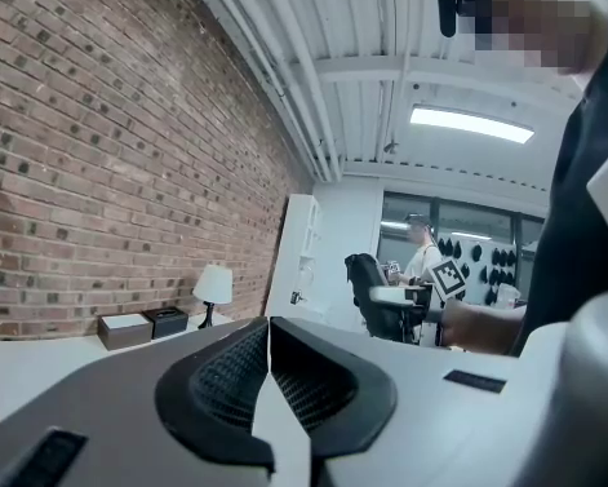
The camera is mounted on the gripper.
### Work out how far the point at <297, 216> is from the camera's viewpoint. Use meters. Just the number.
2.118

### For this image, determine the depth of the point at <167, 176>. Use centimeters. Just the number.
73.3

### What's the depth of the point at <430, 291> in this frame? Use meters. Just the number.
0.315

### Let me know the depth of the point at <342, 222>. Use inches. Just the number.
121.2

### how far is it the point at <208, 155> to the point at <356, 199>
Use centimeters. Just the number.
257.8

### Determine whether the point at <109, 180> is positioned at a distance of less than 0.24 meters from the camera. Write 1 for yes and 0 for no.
0

